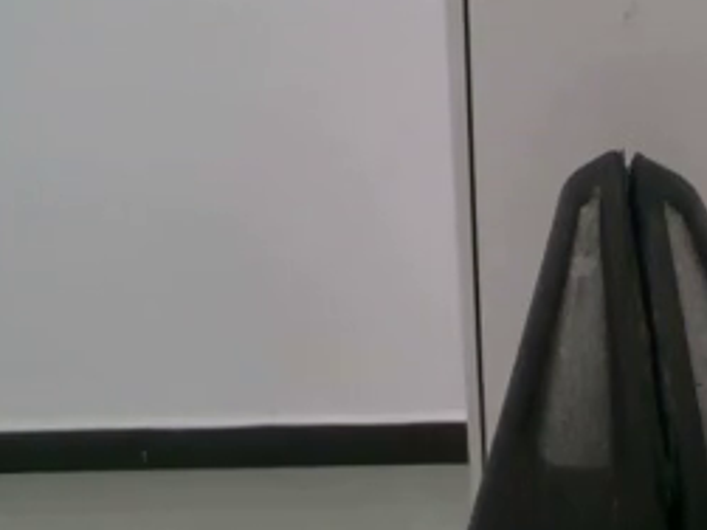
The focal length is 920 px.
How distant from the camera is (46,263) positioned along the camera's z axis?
0.972m

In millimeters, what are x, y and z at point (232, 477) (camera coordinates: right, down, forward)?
(-132, 246, 1136)

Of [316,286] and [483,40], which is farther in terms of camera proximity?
[316,286]

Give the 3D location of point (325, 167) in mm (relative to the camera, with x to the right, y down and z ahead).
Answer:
(-22, -88, 859)

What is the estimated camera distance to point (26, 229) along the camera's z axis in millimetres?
947

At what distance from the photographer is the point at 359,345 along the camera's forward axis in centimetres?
100.7

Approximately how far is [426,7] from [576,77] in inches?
11.22

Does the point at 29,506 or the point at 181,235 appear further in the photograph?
the point at 29,506

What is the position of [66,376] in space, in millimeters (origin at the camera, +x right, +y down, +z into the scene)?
(-296, 117, 1078)

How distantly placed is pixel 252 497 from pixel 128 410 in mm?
168

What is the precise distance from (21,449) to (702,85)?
0.930m

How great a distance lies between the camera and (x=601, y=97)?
1.539ft

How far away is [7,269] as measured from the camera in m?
0.982

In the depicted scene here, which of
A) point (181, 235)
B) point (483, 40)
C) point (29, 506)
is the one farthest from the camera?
point (29, 506)

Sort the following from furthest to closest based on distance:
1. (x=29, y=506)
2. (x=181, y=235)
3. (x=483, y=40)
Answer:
(x=29, y=506), (x=181, y=235), (x=483, y=40)

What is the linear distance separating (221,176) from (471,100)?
44.2cm

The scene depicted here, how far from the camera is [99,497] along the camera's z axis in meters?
1.147

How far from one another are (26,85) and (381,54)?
298 mm

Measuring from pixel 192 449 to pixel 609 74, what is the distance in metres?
0.792

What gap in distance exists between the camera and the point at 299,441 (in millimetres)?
1099

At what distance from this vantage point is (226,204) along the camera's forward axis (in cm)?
90.0

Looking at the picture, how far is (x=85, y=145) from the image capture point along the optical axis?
874 mm

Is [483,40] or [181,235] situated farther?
[181,235]
